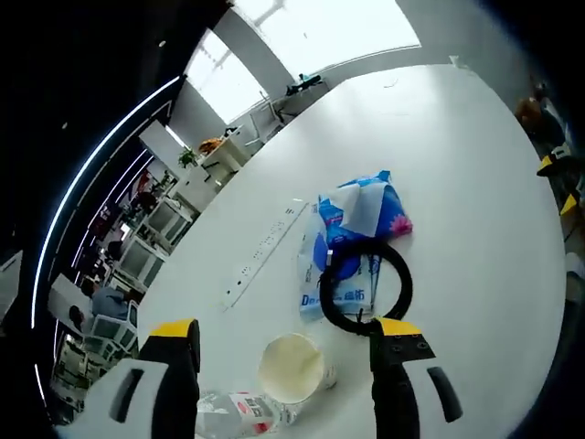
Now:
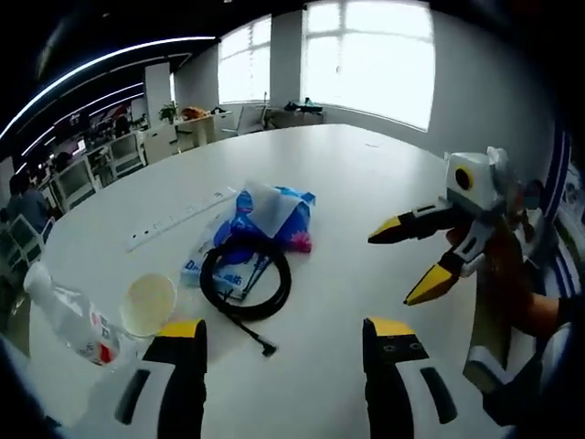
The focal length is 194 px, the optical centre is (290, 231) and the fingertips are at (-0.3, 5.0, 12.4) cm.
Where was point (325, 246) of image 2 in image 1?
[420, 214]
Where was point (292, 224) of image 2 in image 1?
[387, 213]
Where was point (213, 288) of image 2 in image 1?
[340, 314]
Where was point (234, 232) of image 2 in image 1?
[334, 248]
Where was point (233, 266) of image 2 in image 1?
[348, 281]
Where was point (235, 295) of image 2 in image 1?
[365, 311]
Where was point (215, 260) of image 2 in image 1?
[329, 284]
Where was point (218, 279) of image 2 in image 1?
[340, 303]
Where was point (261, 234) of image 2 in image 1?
[362, 237]
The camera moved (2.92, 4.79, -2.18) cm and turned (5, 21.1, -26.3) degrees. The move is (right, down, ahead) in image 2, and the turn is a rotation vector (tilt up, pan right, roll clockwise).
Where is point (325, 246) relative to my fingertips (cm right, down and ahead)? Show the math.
Same point in image 1: (420, 214)
Lens distortion: too large to triangulate
Depth by eye ~ 33.4 cm
Right of the camera ~ 6.2 cm
Down from the camera ~ 2.5 cm
Offset = (right, down, depth) - fingertips = (6.2, 2.5, 33.4) - (-0.3, 5.0, 12.4) = (6.5, -2.5, 21.0) cm
Between the fingers? no
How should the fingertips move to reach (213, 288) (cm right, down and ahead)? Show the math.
Same point in image 1: (340, 314)
Lens distortion: too large to triangulate
Depth by eye ~ 23.5 cm
Right of the camera ~ -10.2 cm
Down from the camera ~ 7.5 cm
Offset = (right, down, depth) - fingertips = (-10.2, 7.5, 23.5) - (-0.3, 5.0, 12.4) = (-9.9, 2.5, 11.1) cm
Between the fingers? no
